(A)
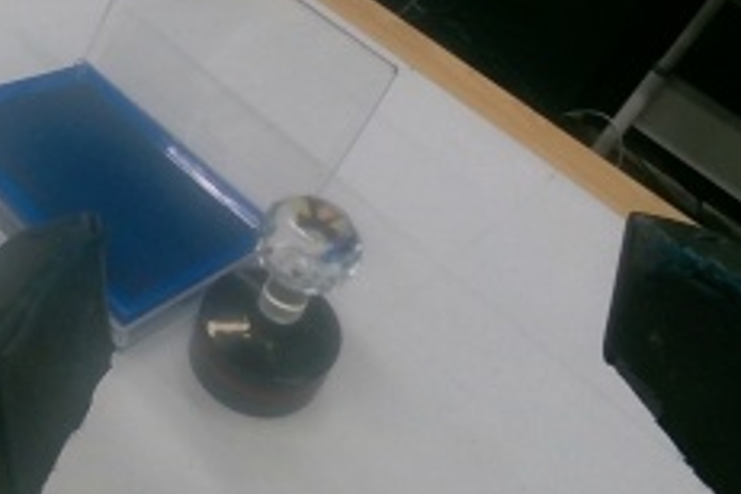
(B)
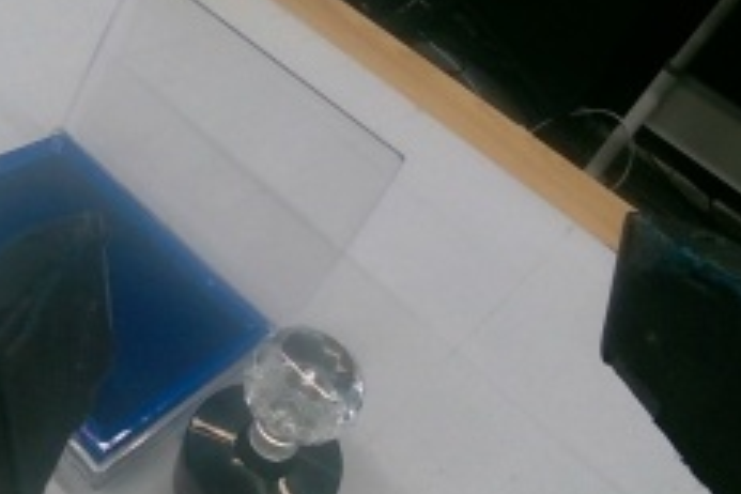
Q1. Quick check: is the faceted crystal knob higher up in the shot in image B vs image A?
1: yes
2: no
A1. 2

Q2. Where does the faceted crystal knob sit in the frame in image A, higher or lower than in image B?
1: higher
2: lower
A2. 1

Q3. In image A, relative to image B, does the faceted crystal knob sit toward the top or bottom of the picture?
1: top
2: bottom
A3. 1

